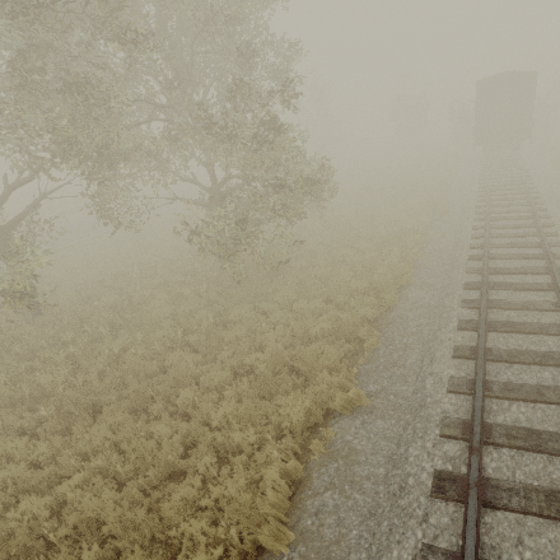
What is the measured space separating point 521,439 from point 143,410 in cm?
705

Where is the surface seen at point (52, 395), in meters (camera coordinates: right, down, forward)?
(-4.83, 2.53, 9.00)

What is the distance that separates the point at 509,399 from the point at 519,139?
83.7 ft

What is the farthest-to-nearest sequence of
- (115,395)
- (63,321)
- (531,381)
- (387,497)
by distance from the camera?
1. (63,321)
2. (115,395)
3. (531,381)
4. (387,497)

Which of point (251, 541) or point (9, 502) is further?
point (9, 502)

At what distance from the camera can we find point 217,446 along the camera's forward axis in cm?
698

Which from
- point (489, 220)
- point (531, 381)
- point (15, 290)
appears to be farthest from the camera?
point (489, 220)

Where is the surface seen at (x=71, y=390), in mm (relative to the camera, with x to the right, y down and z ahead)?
(-4480, 2450, 9089)

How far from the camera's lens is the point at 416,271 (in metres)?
11.7

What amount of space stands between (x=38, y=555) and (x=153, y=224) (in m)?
21.9

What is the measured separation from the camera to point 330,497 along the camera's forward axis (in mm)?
4993

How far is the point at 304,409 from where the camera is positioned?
6961 mm

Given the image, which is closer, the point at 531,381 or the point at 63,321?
the point at 531,381

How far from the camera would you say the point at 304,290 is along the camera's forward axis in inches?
457

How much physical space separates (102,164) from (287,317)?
672 centimetres

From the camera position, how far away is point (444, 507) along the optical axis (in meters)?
4.35

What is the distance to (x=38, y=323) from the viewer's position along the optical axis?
13649 mm

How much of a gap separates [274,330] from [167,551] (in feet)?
20.4

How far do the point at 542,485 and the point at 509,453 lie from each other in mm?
563

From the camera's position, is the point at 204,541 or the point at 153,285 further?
the point at 153,285

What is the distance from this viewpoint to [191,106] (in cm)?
1420

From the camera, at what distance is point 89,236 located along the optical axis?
2621 centimetres
